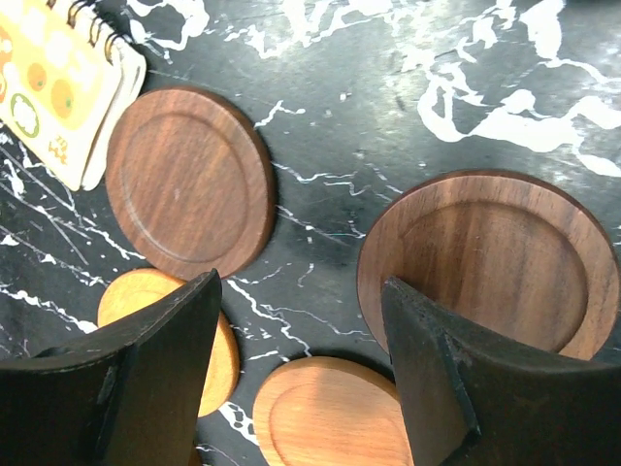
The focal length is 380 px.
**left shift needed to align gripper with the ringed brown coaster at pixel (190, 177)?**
yes

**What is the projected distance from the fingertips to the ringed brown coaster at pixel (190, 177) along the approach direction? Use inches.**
The ringed brown coaster at pixel (190, 177) is 1.9in ahead.

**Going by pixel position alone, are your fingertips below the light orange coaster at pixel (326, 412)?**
No.

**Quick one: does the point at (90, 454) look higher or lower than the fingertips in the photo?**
In the photo, the point at (90, 454) appears lower than the fingertips.

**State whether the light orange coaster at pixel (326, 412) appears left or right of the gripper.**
Right, judging by the image.

